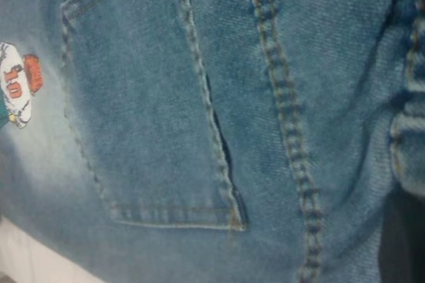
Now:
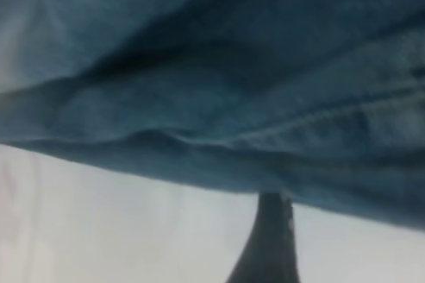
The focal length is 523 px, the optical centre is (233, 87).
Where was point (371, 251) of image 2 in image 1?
out of view
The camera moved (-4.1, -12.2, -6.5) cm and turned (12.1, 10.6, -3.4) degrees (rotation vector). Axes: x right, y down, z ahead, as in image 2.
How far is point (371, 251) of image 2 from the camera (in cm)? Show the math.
Match in image 1: out of view, so can't triangulate
Estimated depth ~ 21.1 cm
